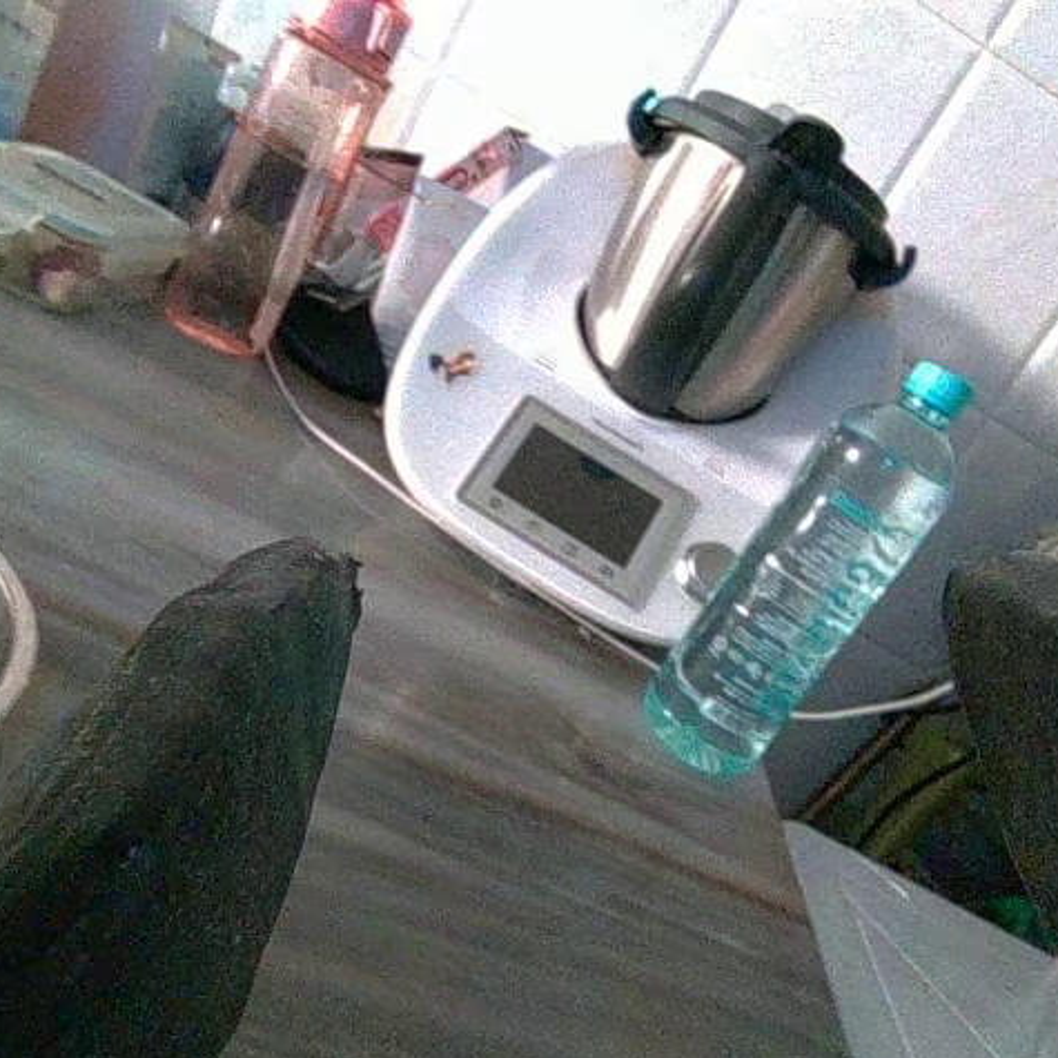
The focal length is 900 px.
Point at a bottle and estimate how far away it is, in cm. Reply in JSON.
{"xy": [872, 491], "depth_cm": 40.4}
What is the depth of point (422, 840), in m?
0.29
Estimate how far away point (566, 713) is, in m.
0.42
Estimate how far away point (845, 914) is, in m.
0.41
